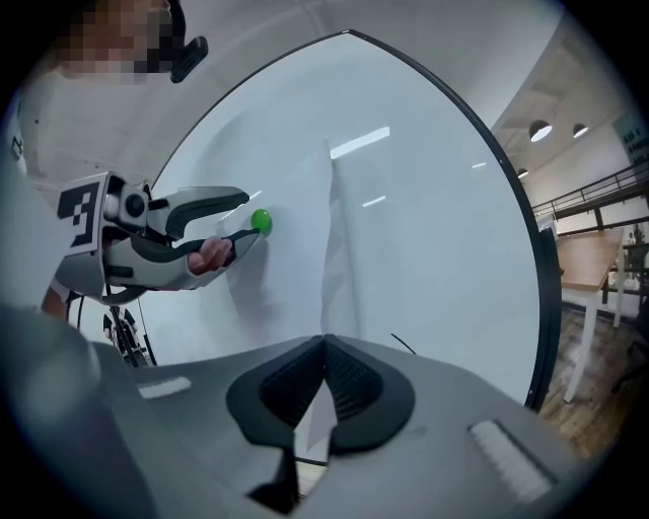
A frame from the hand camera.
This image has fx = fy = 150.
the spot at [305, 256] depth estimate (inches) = 6.3
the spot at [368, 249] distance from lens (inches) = 5.6
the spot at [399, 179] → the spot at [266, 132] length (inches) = 7.9
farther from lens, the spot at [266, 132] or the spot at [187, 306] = spot at [187, 306]
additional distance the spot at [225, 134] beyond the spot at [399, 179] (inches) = 3.1
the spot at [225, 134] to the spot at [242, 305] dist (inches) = 12.2
